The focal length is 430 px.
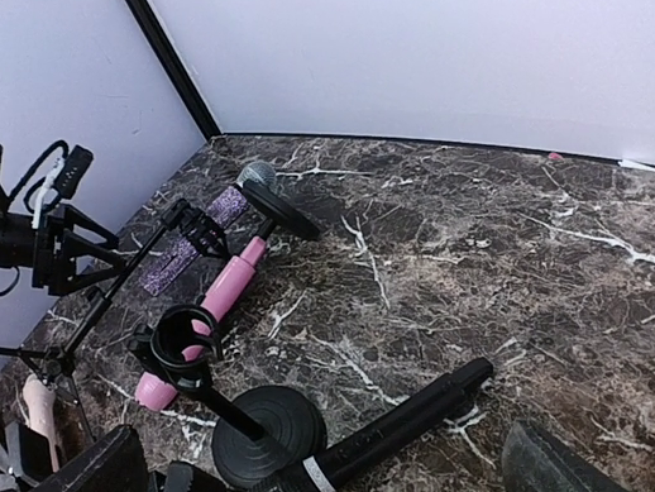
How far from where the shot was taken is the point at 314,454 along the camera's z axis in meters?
0.348

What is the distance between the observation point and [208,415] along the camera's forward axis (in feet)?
1.392

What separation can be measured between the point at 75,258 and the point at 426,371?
14.26 inches

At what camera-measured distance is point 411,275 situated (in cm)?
46.3

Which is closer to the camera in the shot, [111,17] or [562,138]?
[562,138]

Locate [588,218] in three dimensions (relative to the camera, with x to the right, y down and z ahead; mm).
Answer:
(291, -29, 423)

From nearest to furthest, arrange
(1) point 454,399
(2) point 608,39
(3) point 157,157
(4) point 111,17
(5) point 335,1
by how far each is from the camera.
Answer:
(1) point 454,399 → (2) point 608,39 → (5) point 335,1 → (4) point 111,17 → (3) point 157,157

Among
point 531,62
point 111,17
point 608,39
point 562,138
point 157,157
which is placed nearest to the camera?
point 608,39

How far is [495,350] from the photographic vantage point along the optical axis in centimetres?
36.8

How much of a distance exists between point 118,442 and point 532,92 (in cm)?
57.0

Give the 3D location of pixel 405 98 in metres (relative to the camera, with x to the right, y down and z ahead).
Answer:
(0.117, -0.221, 0.618)

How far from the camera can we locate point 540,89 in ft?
1.585

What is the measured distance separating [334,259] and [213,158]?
17.34 inches

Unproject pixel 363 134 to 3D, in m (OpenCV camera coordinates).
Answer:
(0.062, -0.191, 0.728)

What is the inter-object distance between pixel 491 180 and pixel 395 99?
0.680 ft

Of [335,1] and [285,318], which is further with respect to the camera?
[335,1]

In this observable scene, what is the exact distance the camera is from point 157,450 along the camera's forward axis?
16.09 inches

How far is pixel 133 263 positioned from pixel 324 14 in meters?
0.437

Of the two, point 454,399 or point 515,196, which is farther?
point 515,196

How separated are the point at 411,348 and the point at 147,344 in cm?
24.8

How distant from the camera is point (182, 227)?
52.3 cm

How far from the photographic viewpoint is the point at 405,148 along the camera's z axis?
2.066 feet

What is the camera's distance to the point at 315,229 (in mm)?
516
